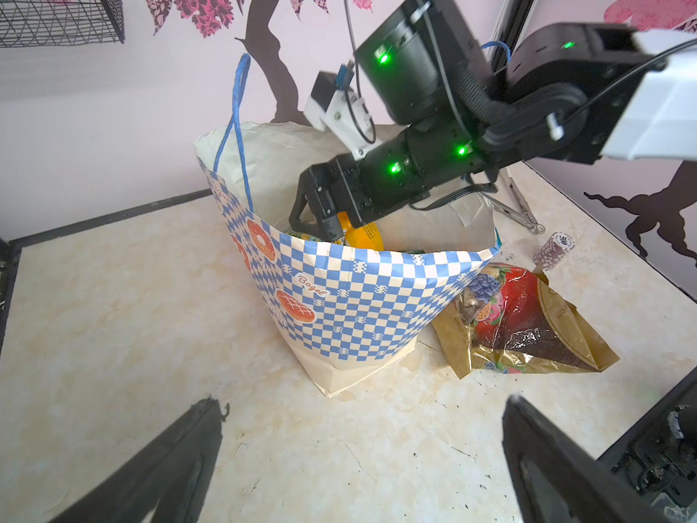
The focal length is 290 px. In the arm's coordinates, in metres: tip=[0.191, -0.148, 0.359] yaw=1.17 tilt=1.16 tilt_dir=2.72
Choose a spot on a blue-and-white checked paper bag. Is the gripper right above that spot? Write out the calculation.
Blue-and-white checked paper bag: pixel (352, 302)
Spot straight below the gripper: (344, 482)
Error right in the image ≈ 0.001 m
Error up in the image ≈ 0.115 m
Image right, in the arm's axes = (cos(yaw), sin(yaw)) = (cos(1.17), sin(1.17)) = (0.390, 0.921)
Image up, in the arm's axes = (-sin(yaw), cos(yaw)) = (-0.921, 0.390)
Move = error right × image right + error up × image up = 0.001 × (0.390, 0.921) + 0.115 × (-0.921, 0.390) = (-0.106, 0.046) m
Goal = tip + move = (0.191, -0.148) + (-0.106, 0.046) = (0.085, -0.102) m
Distance to move = √((-0.106)² + 0.046²) = 0.116 m
Lined up (within 0.02 m)? 0.116 ≥ 0.02, so no
